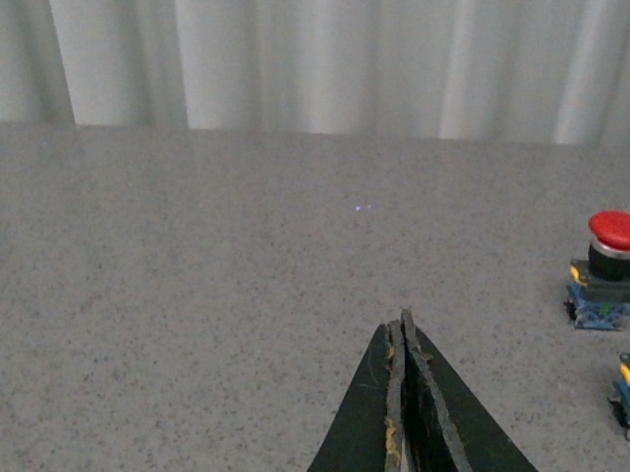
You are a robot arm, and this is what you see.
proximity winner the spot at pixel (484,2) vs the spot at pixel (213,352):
spot at pixel (213,352)
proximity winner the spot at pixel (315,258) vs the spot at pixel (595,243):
spot at pixel (595,243)
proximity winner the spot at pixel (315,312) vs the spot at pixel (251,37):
spot at pixel (315,312)
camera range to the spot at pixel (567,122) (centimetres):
62.5
